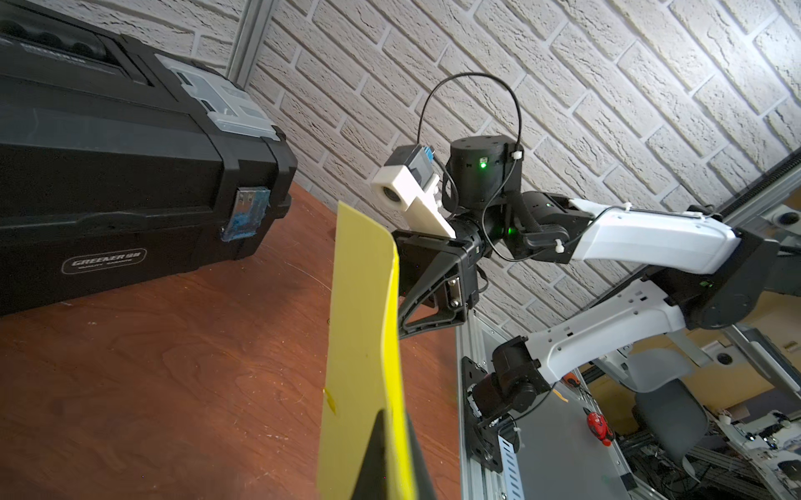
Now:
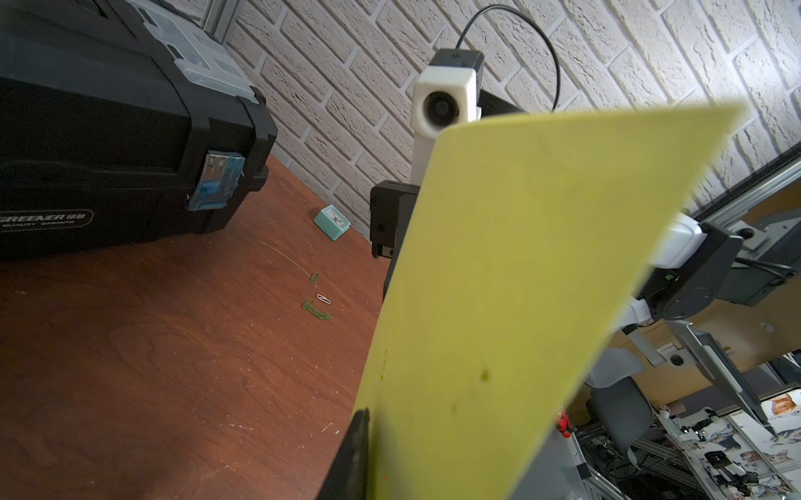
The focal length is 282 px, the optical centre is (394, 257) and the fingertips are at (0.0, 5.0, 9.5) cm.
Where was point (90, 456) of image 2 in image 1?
[152, 463]
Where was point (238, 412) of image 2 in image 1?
[274, 423]
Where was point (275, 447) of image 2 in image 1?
[309, 456]
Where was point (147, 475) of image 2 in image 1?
[199, 481]
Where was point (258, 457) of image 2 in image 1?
[293, 465]
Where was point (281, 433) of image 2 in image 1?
[314, 443]
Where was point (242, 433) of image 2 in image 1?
[278, 443]
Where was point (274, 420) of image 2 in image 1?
[306, 430]
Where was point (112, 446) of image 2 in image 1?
[169, 455]
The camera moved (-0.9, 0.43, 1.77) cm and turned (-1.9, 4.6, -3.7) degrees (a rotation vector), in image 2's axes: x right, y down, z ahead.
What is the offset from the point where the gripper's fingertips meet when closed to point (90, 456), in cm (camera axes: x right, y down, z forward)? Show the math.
Match in image 1: (152, 463)
Lens distortion: small
Without the rotation = (152, 463) rotated by (1.9, -4.6, 3.7) degrees = (103, 447)
Shift in x = 103 - 90 = 13 px
Pixels from centre = 103 - 394 = -291 px
Depth = (focal length * move right - pixels from centre * move ahead) / shift = (282 * (-0.9) - (-291) * 1.77) / 13 = (-253.8 - (-515.07)) / 13 = 261.27 / 13 = 20.1 cm
Right of the camera ≈ -21.8 cm
Down from the camera ≈ 13.3 cm
Offset = (right, down, depth) - fingertips = (-21.8, 13.3, 20.1) - (0.0, 5.0, 9.5) = (-21.8, 8.3, 10.6) cm
Would closing now pinch that exact spot? no
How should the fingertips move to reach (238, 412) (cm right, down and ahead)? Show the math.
Match in image 1: (274, 423)
Lens distortion: small
Without the rotation = (274, 423) rotated by (1.9, -4.6, 3.7) degrees = (238, 408)
Shift in y = 408 - 412 = -4 px, too small to triangulate
Depth by eye ≈ 28.2 cm
Right of the camera ≈ -15.6 cm
Down from the camera ≈ 14.5 cm
Offset = (right, down, depth) - fingertips = (-15.6, 14.5, 28.2) - (0.0, 5.0, 9.5) = (-15.6, 9.5, 18.7) cm
Would closing now pinch that exact spot? no
